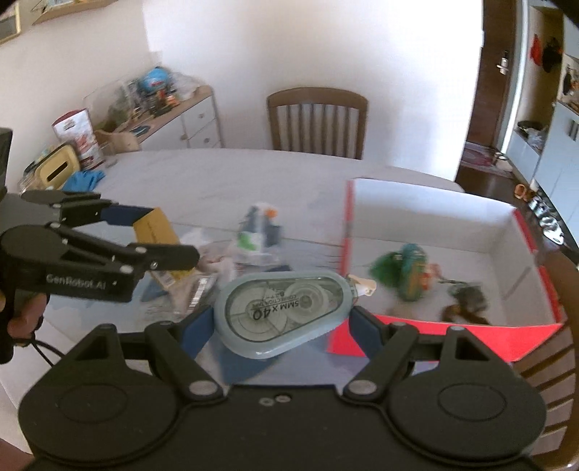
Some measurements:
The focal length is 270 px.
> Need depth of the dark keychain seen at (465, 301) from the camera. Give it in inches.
I'd estimate 12.2 in.
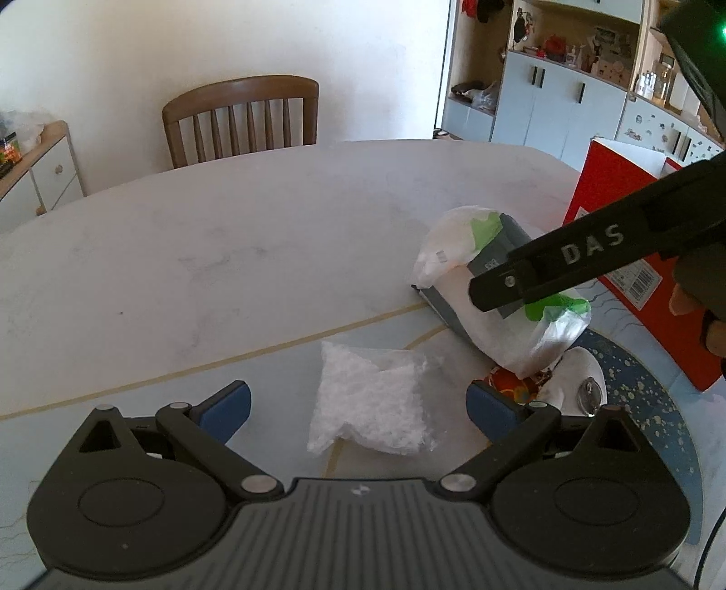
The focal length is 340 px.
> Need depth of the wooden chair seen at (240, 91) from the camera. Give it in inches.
I'd estimate 30.7 in.
